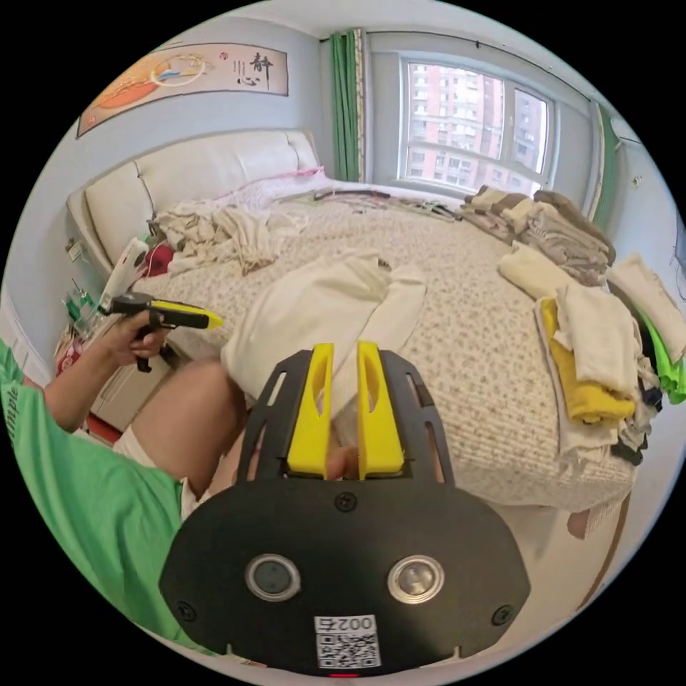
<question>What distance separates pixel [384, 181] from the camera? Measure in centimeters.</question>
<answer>Approximately 197.6 cm</answer>
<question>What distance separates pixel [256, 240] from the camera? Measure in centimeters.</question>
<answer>Approximately 53.4 cm</answer>
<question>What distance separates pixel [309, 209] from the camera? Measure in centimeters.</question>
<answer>Approximately 93.2 cm</answer>
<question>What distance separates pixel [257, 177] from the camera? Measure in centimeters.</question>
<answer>Approximately 108.0 cm</answer>
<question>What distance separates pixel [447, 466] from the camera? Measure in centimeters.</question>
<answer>Approximately 5.7 cm</answer>
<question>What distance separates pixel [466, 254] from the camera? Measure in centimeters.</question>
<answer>Approximately 55.3 cm</answer>
